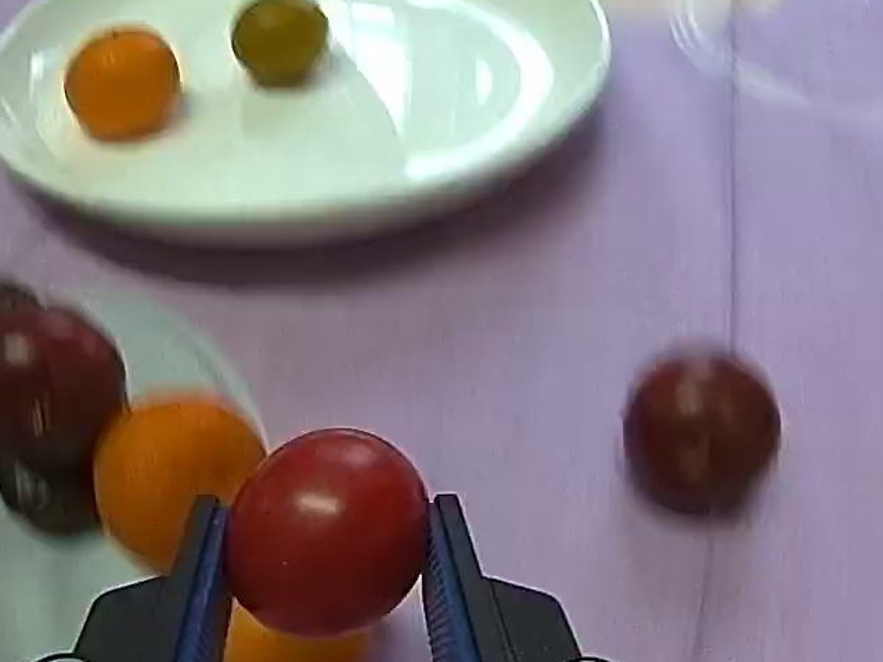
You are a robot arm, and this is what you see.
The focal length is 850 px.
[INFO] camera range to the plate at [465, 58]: 0.35 m
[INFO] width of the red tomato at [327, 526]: 0.03 m
